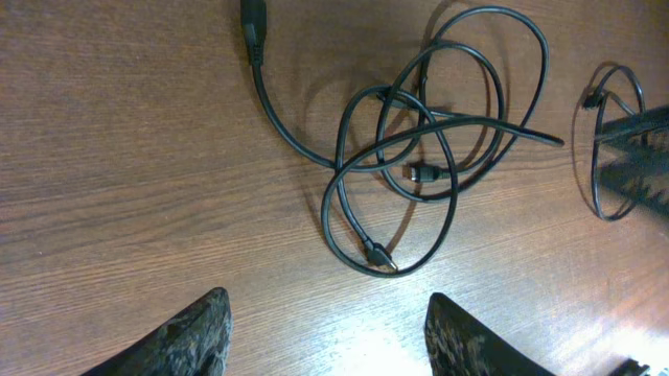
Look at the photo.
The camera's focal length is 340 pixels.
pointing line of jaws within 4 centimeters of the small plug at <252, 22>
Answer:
No
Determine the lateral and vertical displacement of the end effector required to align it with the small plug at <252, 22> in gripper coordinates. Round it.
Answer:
5 centimeters to the left / 7 centimeters up
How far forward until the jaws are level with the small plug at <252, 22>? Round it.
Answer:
17 centimeters
